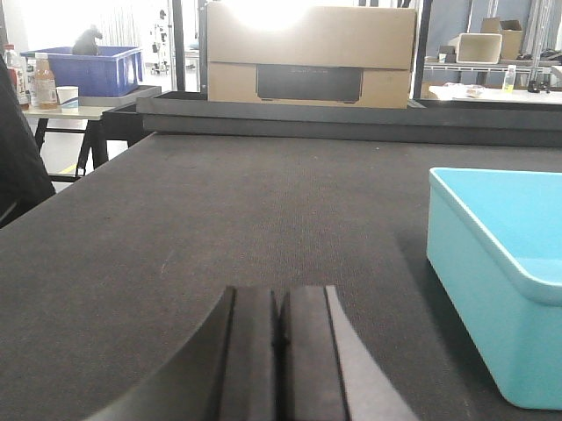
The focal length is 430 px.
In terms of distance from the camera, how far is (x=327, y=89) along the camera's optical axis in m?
1.003

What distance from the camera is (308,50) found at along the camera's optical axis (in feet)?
3.209

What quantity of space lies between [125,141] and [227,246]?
1023 millimetres

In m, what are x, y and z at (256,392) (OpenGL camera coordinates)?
(-0.002, -0.033, -0.073)

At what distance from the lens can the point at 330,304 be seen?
97 millimetres

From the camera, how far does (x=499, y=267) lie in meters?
0.295

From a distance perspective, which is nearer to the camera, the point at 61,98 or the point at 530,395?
the point at 530,395

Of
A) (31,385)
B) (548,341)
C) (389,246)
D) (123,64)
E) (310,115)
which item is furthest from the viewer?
(123,64)

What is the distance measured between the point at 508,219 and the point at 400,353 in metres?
0.233

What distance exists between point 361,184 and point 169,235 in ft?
1.113

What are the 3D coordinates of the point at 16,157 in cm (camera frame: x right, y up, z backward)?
(-56.9, 7.8, -98.6)

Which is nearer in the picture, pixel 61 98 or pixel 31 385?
pixel 31 385

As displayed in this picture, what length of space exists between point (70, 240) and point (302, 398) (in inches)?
19.72

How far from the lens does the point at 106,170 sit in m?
0.770

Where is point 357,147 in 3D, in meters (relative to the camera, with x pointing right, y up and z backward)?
(0.189, 0.096, -0.945)

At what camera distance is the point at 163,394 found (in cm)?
7.3

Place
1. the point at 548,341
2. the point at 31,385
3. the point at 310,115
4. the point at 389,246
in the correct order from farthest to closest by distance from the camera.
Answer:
the point at 310,115 > the point at 389,246 > the point at 31,385 > the point at 548,341

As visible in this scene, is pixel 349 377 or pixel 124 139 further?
pixel 124 139

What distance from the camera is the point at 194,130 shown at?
1.023m

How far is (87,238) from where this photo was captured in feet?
1.698

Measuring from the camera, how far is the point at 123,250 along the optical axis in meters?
0.489

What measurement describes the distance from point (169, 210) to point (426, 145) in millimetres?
645

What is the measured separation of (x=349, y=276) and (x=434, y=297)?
0.080 metres
